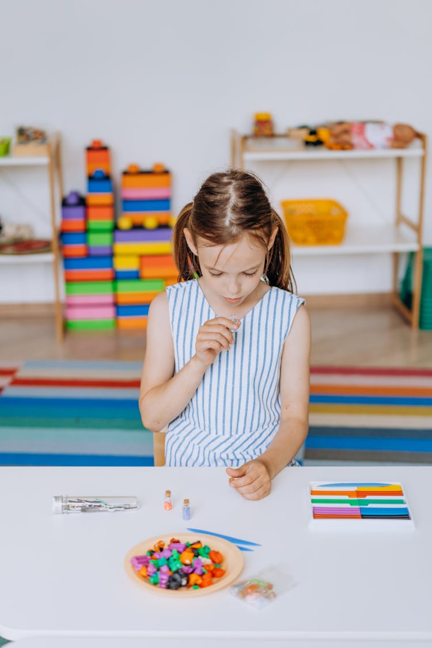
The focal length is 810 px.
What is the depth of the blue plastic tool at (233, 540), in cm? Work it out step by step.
Opposite edges: (187, 529), (258, 547)
True span across the line of sight ~ 9.3 cm
Span in pixels = sqrt((258 - 187)**2 + (547 - 529)**2) = 73 px
Distance from the camera = focal length * true span / span in pixels = 810 * 9.3 / 73 = 103.2 cm
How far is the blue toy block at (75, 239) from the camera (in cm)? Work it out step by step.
Opposite edges: (60, 239), (86, 238)
True span across the line of sight ~ 11.3 cm
Span in pixels = sqrt((86 - 60)**2 + (239 - 238)**2) = 26 px
Distance from the camera = focal length * true span / span in pixels = 810 * 11.3 / 26 = 352.0 cm
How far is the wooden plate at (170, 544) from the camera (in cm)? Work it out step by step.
Opposite edges: (124, 568), (244, 562)
True span across the line of sight ~ 14.4 cm
Span in pixels = sqrt((244 - 124)**2 + (568 - 562)**2) = 120 px
Distance from the camera = focal length * true span / span in pixels = 810 * 14.4 / 120 = 97.2 cm
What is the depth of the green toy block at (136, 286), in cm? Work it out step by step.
Opposite edges: (115, 286), (164, 285)
True span across the line of sight ~ 21.3 cm
Span in pixels = sqrt((164 - 115)**2 + (286 - 285)**2) = 49 px
Distance from the camera = focal length * true span / span in pixels = 810 * 21.3 / 49 = 352.1 cm
